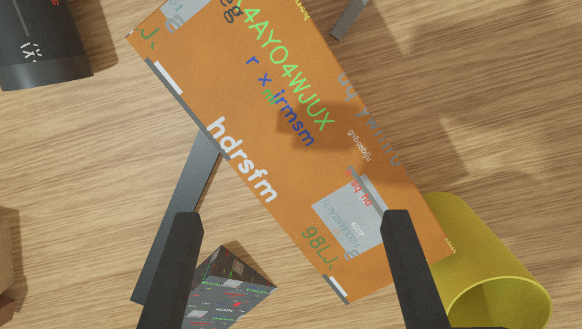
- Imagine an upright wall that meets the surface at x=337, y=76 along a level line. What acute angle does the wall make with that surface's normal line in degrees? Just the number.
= 0
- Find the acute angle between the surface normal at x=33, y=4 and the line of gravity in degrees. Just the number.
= 52
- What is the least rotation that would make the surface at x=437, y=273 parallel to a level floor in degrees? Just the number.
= 90
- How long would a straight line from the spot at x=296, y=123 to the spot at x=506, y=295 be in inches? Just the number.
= 7.9
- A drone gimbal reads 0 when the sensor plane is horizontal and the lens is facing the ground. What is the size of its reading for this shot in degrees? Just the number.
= 23
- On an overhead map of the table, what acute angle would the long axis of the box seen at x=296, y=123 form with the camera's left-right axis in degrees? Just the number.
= 55
